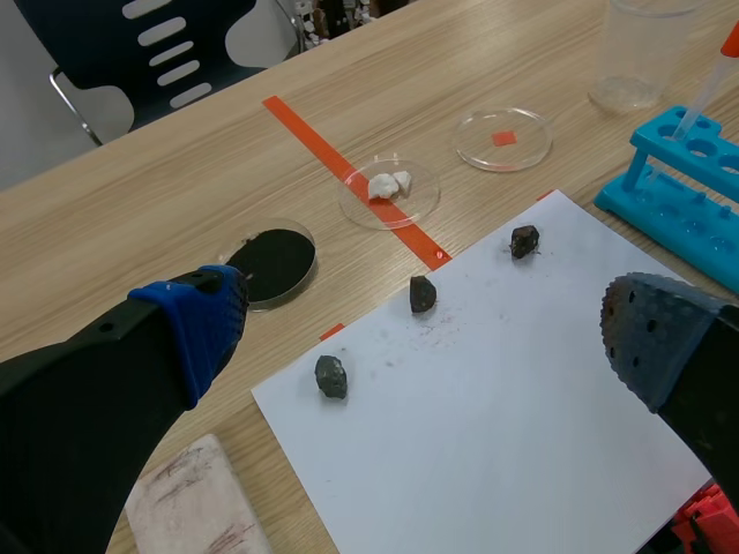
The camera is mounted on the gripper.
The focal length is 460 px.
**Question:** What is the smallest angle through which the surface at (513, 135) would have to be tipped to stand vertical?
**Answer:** approximately 90°

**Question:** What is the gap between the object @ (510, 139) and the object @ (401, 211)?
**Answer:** approximately 3.7 centimeters

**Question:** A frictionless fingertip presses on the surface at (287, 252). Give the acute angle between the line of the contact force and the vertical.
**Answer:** approximately 4°

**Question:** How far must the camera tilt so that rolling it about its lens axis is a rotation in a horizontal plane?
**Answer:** approximately 37°

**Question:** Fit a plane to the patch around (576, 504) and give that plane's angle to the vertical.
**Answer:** approximately 89°

